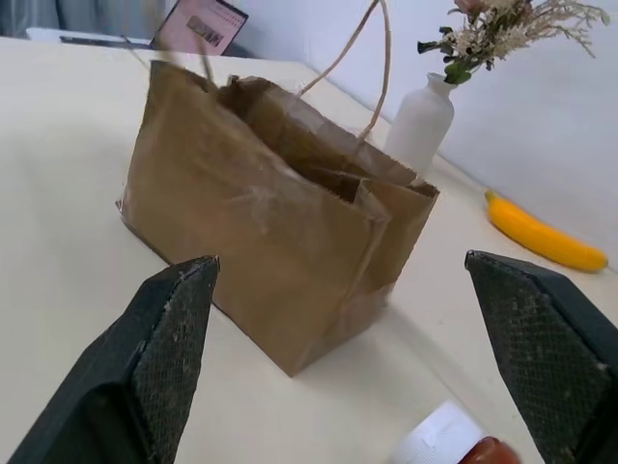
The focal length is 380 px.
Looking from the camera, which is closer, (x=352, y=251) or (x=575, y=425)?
(x=575, y=425)

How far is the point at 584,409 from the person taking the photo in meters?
0.061

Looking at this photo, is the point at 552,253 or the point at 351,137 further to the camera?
the point at 552,253

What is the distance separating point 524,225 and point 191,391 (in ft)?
1.827

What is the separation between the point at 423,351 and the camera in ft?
1.020

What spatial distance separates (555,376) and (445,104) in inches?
21.31

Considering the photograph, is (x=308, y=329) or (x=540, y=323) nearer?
(x=540, y=323)

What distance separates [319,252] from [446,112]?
1.380 ft

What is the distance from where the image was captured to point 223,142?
23.7 centimetres

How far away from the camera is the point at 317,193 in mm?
212

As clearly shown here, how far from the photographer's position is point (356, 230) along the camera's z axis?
0.205 meters

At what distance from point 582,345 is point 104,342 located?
0.258 feet

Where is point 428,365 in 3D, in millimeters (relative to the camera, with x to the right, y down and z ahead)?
(98, 105, 301)

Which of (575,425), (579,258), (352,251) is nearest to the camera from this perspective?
(575,425)

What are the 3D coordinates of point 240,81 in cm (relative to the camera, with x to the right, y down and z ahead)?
(-5.0, -11.9, 29.7)

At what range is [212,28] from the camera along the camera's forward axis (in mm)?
1032

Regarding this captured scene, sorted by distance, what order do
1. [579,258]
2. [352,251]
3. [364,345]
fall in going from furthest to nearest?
[579,258], [364,345], [352,251]

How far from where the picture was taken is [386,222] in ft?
0.670

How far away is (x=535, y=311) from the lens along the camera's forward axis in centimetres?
7.3

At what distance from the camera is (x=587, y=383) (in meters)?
0.060

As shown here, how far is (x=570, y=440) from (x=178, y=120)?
0.253 m

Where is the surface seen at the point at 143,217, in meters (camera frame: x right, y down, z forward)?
(-0.127, -0.013, 0.297)

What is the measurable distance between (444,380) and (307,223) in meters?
0.177
